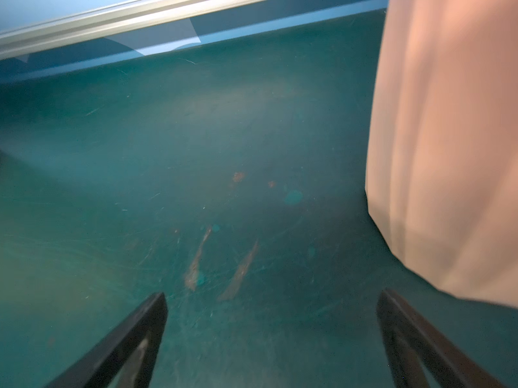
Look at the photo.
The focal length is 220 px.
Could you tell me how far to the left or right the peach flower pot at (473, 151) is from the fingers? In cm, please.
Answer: 6.9 to the right
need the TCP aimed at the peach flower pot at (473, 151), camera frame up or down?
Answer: up
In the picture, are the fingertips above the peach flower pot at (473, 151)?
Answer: no
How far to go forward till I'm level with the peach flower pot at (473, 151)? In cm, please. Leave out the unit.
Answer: 1.2
